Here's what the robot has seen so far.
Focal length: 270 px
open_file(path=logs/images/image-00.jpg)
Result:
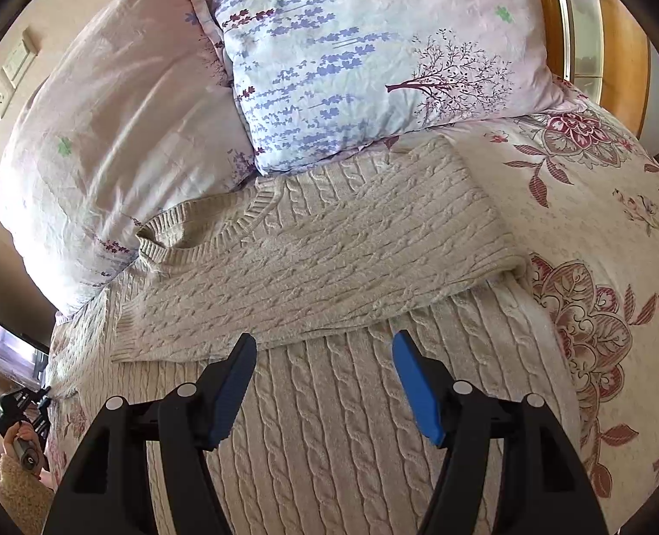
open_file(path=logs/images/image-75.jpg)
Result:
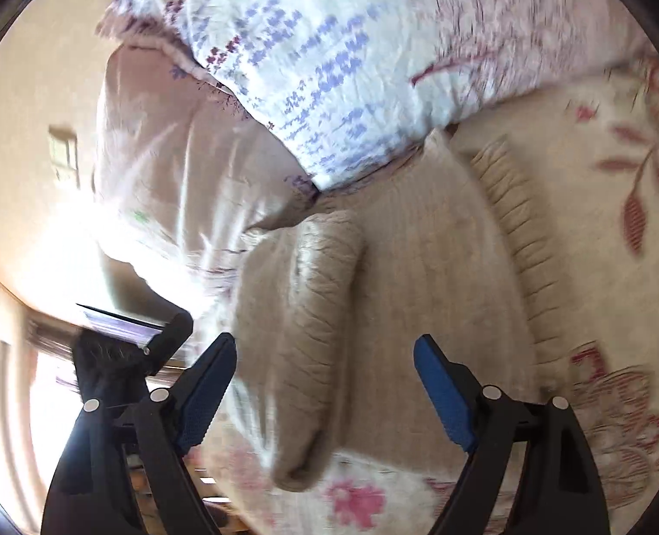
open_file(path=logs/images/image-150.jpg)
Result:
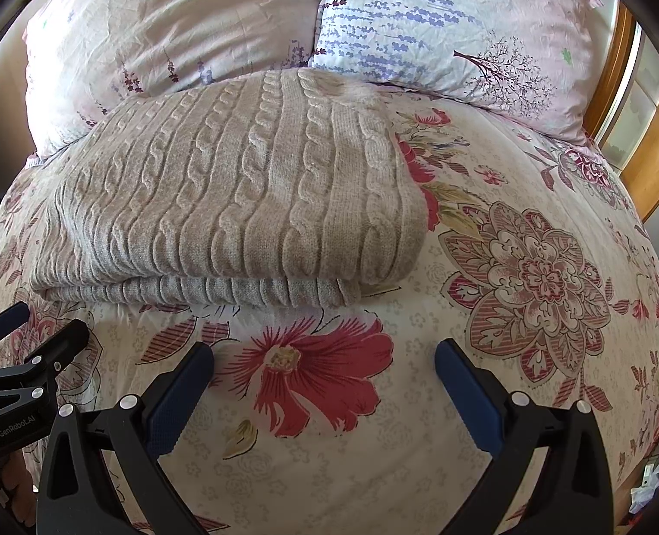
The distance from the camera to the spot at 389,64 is 8.4 inches.
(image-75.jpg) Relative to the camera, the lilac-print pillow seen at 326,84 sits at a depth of 6.1 inches.
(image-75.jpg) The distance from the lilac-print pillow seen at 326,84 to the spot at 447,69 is 3.3 inches.
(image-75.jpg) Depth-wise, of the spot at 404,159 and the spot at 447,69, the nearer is the spot at 447,69.
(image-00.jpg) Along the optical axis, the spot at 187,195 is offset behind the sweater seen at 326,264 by 2.8 inches.
